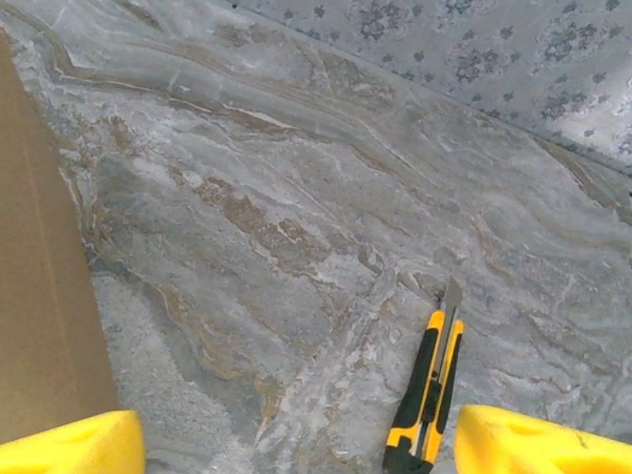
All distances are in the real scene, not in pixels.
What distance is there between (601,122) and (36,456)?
2.076ft

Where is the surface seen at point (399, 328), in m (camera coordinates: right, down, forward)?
(0.071, 0.078, 0.403)

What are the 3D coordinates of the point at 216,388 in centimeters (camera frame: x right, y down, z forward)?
(-7.1, 10.9, 33.1)

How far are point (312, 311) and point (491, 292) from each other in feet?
0.60

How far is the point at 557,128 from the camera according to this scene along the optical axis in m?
0.57

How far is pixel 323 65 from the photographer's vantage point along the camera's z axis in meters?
0.48

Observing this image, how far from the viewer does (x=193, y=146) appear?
0.40 metres

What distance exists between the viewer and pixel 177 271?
0.35 meters

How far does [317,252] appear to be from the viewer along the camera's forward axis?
40.1cm

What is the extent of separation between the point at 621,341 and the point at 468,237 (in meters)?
0.20

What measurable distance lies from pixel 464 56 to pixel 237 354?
15.15 inches

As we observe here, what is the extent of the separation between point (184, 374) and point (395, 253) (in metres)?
0.21

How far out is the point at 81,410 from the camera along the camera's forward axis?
0.649 feet

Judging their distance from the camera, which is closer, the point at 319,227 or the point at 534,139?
the point at 319,227

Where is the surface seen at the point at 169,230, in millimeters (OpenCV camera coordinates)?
(-114, -5, 362)

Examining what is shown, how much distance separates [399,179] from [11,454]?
1.387 ft

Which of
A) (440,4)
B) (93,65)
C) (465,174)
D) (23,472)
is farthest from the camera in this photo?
(465,174)

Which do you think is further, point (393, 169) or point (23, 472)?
point (393, 169)

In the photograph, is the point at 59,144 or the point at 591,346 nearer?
the point at 59,144

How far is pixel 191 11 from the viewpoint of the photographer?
0.45 meters

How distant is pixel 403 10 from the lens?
470 mm

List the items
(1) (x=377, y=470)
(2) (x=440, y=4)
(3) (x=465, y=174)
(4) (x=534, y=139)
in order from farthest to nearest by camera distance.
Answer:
(4) (x=534, y=139)
(3) (x=465, y=174)
(2) (x=440, y=4)
(1) (x=377, y=470)

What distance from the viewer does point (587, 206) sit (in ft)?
1.80
